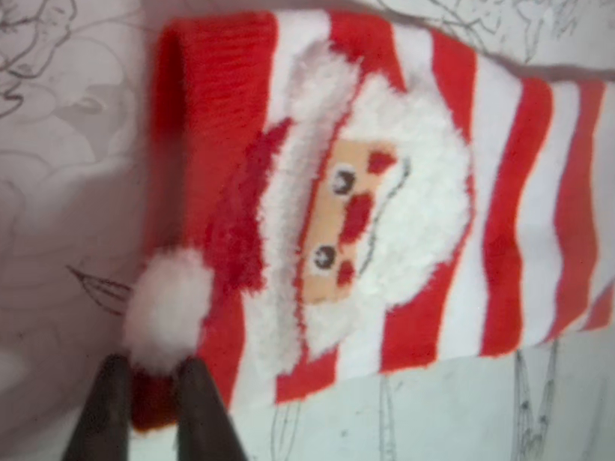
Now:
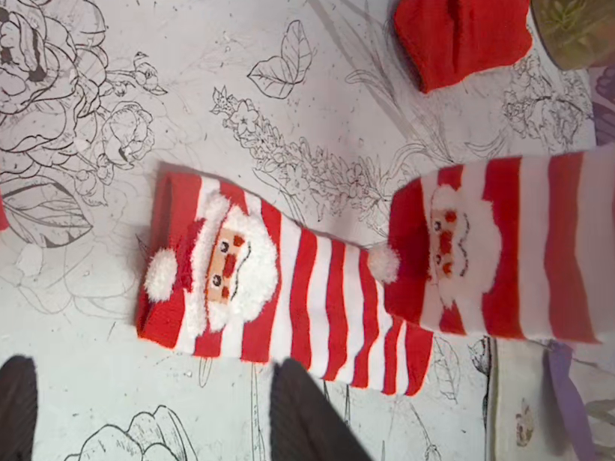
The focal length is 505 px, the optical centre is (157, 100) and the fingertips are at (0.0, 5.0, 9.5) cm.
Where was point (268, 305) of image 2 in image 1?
[442, 268]
